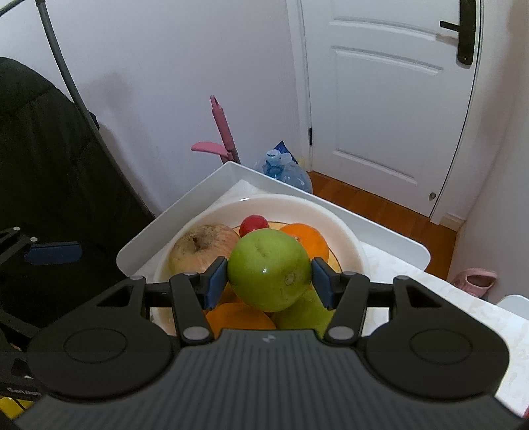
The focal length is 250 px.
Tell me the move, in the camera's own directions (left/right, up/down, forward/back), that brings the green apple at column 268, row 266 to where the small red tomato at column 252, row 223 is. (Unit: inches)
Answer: Left 0.6in, then up 0.4in, then forward 5.3in
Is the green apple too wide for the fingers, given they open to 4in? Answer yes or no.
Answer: No
